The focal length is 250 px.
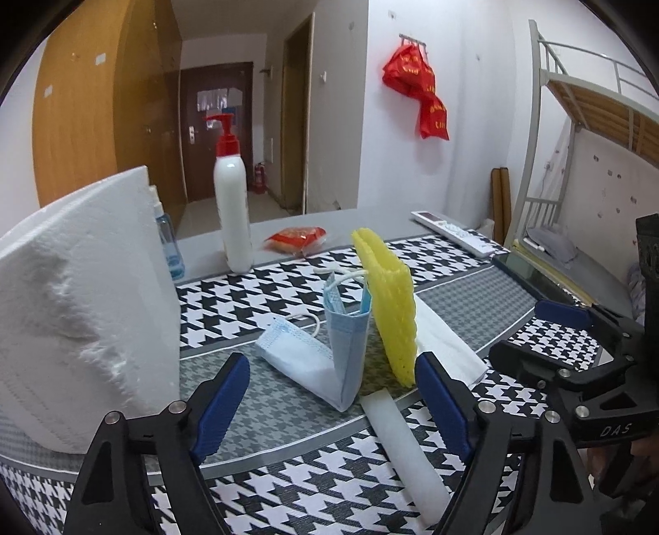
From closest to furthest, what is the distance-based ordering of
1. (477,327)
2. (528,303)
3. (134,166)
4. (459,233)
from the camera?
(477,327)
(528,303)
(459,233)
(134,166)

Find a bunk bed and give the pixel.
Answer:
(605,115)

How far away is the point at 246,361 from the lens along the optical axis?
0.354 ft

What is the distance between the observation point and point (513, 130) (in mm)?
1527

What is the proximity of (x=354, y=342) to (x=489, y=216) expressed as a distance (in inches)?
97.90

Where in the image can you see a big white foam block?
[78,304]

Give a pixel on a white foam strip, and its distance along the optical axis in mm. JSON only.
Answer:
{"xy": [407, 452], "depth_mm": 134}

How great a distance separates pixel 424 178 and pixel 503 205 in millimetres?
1033

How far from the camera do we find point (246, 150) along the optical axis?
3.133m

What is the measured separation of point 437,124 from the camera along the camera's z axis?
117.9 centimetres

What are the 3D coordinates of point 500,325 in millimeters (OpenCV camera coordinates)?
(196, 45, 245)

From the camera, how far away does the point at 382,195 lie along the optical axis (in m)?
1.418

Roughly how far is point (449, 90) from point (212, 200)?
3190 millimetres

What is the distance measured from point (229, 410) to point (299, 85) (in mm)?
2842

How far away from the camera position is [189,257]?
1.137ft

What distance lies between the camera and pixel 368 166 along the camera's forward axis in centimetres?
127.6

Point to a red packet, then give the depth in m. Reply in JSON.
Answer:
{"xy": [296, 238], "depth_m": 0.350}

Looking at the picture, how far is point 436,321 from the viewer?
0.747 ft

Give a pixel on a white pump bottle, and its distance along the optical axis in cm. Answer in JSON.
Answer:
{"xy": [232, 206], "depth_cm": 26.2}

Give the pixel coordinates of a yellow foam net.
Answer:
(391, 304)

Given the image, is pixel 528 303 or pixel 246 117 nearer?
pixel 528 303

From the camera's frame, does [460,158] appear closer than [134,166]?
No

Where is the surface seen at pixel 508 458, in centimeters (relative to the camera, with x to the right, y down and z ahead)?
(13.4, 13.0, 12.2)
